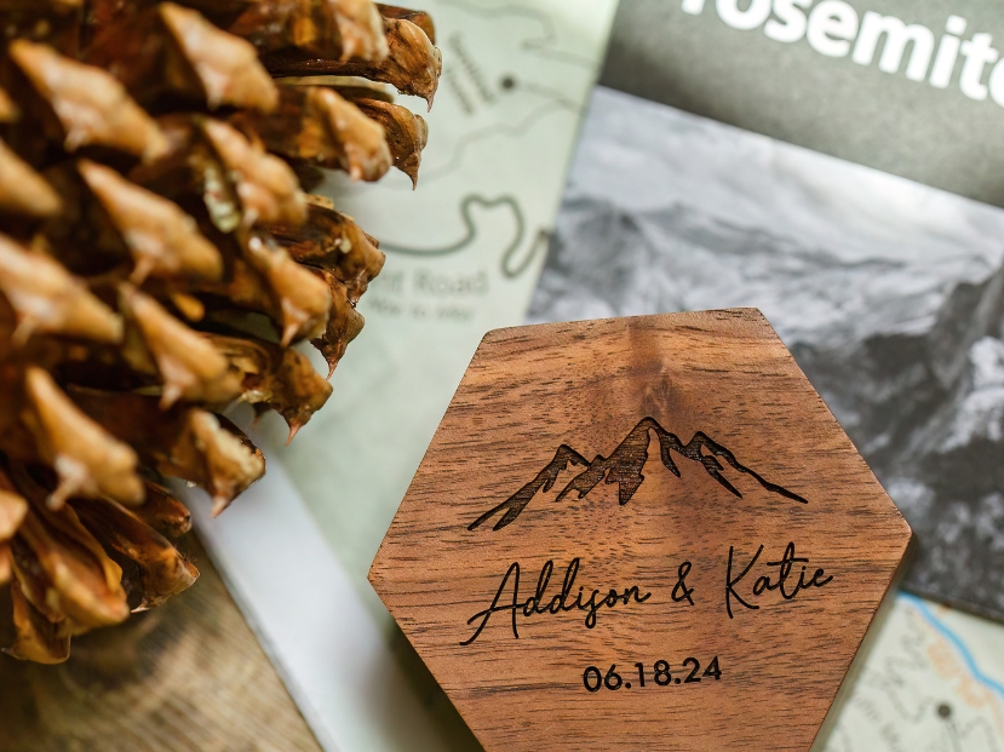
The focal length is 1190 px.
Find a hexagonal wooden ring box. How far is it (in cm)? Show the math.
Location: (642, 556)
Opposite edges: (382, 546), (898, 564)
Size in the image = sqrt((898 - 382)^2 + (564 - 546)^2) = 516 px
Real size: about 6.1 cm
Depth = focal length * real size / size in the image = 1190 * 6.1 / 516 = 14.1 cm
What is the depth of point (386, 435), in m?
0.174
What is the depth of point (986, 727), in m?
0.170
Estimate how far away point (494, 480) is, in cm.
14.0
